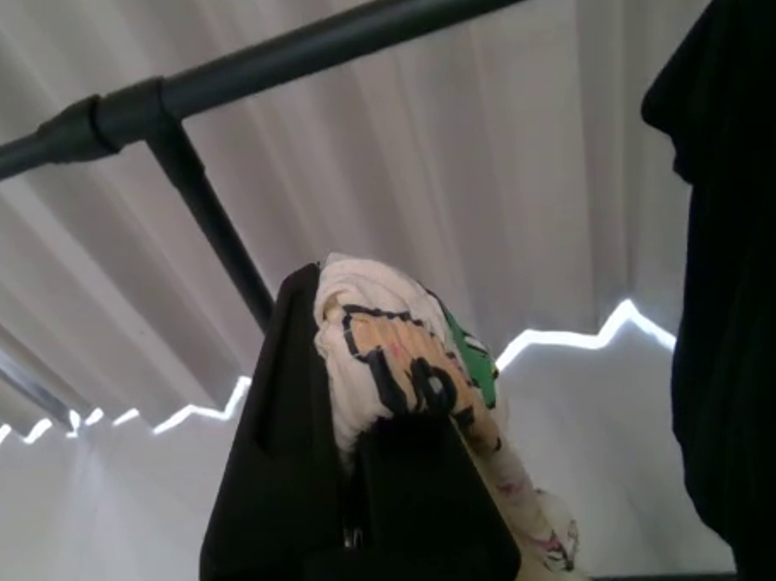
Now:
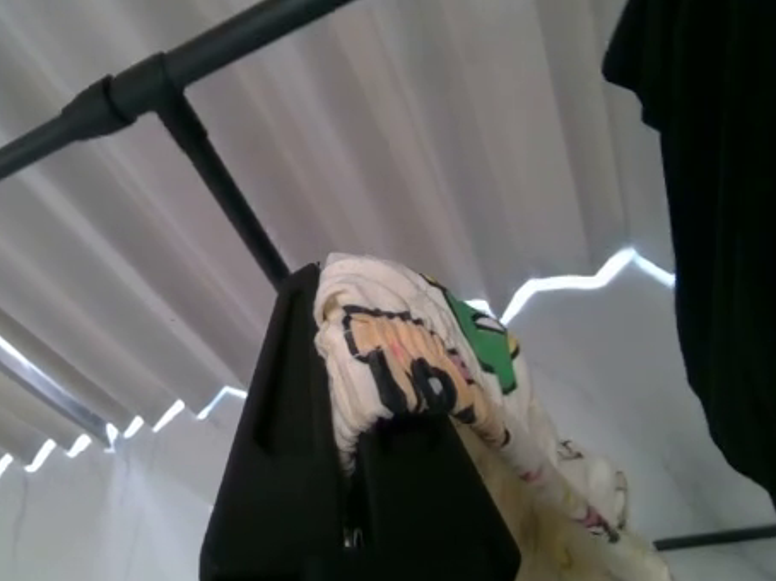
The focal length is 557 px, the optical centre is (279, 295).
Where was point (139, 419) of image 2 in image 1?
[99, 411]
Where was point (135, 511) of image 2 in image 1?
[90, 505]
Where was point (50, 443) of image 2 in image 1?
[5, 428]
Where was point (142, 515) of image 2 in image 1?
[97, 509]
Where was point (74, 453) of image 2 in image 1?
[31, 439]
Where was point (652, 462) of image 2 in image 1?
[613, 499]
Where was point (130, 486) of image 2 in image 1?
[87, 478]
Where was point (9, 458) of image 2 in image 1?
out of view
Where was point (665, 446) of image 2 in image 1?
[628, 485]
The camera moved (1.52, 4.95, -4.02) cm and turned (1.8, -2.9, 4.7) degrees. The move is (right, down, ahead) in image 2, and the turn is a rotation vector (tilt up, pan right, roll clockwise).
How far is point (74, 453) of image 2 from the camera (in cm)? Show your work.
Match in image 1: (31, 439)
Lens distortion: small
Corrected for the turn = (31, 439) rotated by (-1.8, 2.9, -4.7) degrees = (75, 473)
Shift in y = 473 − 453 = 20 px
Pixels from centre = 473 − 295 = 178 px
Depth = (focal length × move down − pixels from centre × move ahead) ÷ shift = (557 × 4.95 − 178 × (-4.02)) ÷ 20 = (2757.15 − (-715.56)) ÷ 20 = 3472.71 ÷ 20 = 173.6 cm
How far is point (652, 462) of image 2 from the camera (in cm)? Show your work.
Match in image 1: (613, 499)
Lens distortion: small
Corrected for the turn = (613, 499) rotated by (-1.8, 2.9, -4.7) degrees = (674, 496)
Shift in y = 496 − 462 = 34 px
Pixels from centre = 496 − 295 = 201 px
Depth = (focal length × move down − pixels from centre × move ahead) ÷ shift = (557 × 4.95 − 201 × (-4.02)) ÷ 34 = (2757.15 − (-808.02)) ÷ 34 = 3565.17 ÷ 34 = 104.9 cm
